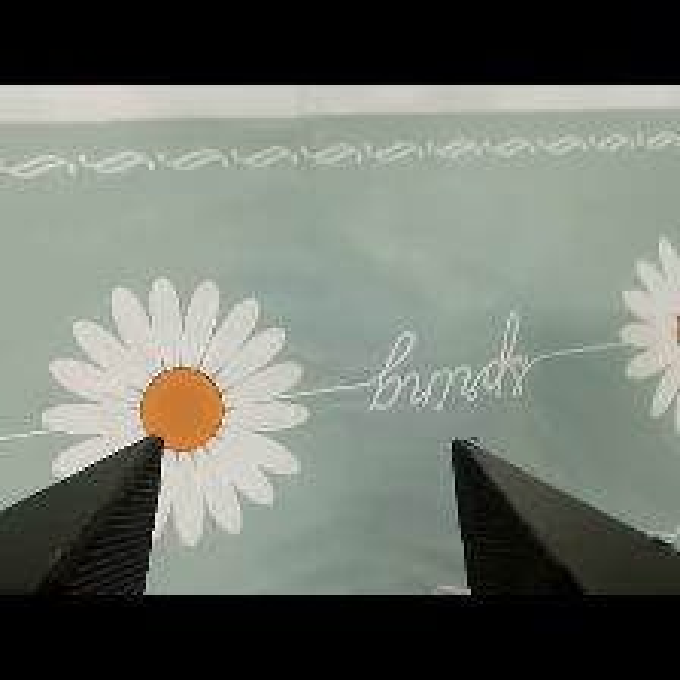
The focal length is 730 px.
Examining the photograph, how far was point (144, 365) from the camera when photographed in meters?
0.330

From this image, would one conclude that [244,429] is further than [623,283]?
No

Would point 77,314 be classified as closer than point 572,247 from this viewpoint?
Yes

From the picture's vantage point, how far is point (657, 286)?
1.426ft

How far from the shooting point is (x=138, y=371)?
329mm

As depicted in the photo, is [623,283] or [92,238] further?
[623,283]

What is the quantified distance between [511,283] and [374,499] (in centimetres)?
14.0

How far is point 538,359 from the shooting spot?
40.4 centimetres

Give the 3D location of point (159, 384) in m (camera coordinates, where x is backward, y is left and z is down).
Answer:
(-0.332, 0.072, 0.015)

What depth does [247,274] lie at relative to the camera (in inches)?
13.70

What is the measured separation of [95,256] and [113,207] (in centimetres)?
2.4

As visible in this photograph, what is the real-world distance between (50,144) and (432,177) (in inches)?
7.46

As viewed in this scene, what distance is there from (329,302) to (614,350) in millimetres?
178

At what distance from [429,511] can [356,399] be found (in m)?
0.071

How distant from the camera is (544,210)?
40.8cm

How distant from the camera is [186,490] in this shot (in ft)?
1.098

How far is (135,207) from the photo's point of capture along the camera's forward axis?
331mm

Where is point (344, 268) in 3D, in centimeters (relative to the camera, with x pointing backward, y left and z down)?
(-36.6, -1.4, -4.2)

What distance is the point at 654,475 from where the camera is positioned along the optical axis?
429 millimetres

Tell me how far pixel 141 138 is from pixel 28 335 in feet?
0.336

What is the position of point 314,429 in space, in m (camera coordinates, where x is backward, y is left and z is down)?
(-0.358, 0.001, 0.038)
